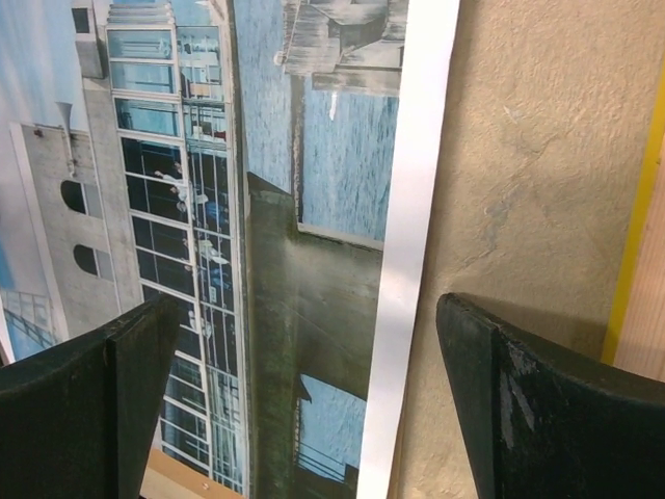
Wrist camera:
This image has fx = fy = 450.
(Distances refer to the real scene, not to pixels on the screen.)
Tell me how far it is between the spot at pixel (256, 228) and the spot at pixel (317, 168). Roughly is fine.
37 millimeters

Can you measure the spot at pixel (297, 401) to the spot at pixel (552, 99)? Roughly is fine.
151 millimeters

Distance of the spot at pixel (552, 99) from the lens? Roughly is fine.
118 millimeters

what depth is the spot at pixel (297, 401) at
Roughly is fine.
198 millimeters

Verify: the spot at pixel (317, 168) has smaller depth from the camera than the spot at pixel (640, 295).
No

